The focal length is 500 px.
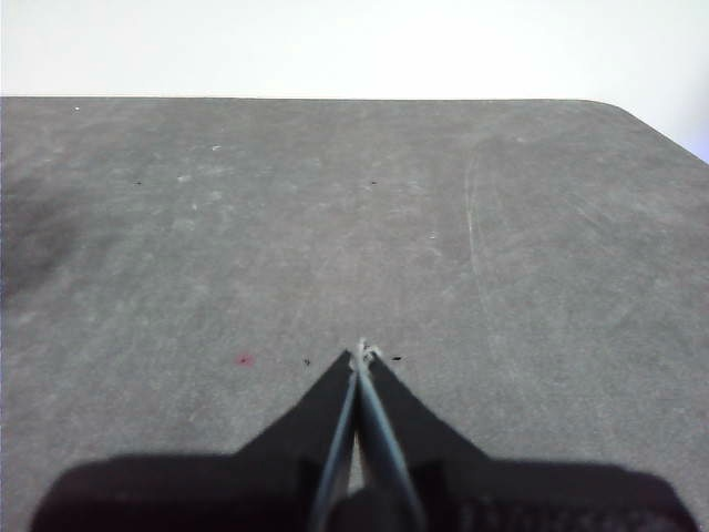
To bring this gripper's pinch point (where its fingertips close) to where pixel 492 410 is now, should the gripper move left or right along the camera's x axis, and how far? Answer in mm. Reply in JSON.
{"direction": "right", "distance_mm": 69}

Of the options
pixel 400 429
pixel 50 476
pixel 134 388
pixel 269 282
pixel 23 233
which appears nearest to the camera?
pixel 400 429

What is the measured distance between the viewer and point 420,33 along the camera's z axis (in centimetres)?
67.8

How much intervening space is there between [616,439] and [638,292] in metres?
0.14

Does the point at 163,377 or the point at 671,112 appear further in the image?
the point at 671,112

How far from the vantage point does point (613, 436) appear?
0.852ft

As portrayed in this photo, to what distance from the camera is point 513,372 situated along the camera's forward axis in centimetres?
29.4

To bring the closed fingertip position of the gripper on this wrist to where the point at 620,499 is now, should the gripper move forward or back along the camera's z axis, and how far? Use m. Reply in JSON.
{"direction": "back", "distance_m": 0.070}

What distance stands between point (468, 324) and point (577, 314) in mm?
78

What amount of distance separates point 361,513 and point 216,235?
35.6 centimetres

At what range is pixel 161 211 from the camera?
440 mm

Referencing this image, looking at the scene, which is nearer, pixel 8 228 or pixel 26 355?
pixel 26 355

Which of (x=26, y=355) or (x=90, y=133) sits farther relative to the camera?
(x=90, y=133)

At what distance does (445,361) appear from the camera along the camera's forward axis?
299 mm

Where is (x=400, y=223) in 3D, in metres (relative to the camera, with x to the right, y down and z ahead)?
(0.032, -0.036, 0.434)

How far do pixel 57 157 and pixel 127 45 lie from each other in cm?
22.9

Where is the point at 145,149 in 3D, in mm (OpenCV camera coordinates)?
(-239, -127, 551)

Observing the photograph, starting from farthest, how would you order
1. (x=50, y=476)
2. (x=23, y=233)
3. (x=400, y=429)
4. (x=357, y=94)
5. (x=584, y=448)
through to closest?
(x=357, y=94) → (x=23, y=233) → (x=584, y=448) → (x=50, y=476) → (x=400, y=429)

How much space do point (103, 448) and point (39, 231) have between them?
9.47 inches

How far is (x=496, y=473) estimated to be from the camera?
2.21 inches

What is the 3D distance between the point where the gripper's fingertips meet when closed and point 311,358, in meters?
0.18

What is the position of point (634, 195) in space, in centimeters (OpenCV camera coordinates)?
(26.6, -6.8, 49.4)

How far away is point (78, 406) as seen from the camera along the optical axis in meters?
0.26

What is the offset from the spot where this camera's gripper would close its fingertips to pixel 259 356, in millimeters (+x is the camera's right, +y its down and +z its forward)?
(-63, 25, 174)

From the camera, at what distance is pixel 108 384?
27.6cm

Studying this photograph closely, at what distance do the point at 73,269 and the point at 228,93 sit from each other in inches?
16.80

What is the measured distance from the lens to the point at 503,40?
68.7 centimetres
